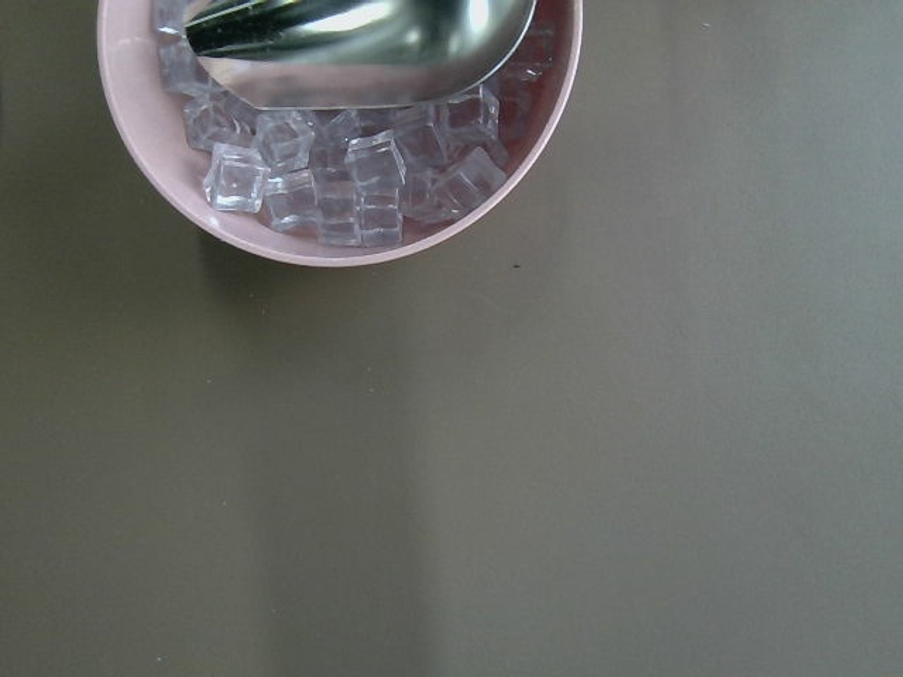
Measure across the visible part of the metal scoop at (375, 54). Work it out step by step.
Real span ≈ 13.5 cm
Edges: (196, 54), (510, 54)
Span in pixels = 510 − 196 = 314 px
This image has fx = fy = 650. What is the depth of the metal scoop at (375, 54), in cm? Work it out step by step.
Depth = focal length × real span ÷ span in pixels = 650 × 13.5 ÷ 314 = 27.9 cm
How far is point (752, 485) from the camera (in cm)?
34.8
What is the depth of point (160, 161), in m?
0.281
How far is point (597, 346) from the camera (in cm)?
35.4
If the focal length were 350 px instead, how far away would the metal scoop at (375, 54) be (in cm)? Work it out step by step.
Depth = focal length × real span ÷ span in pixels = 350 × 13.5 ÷ 314 = 15.0 cm
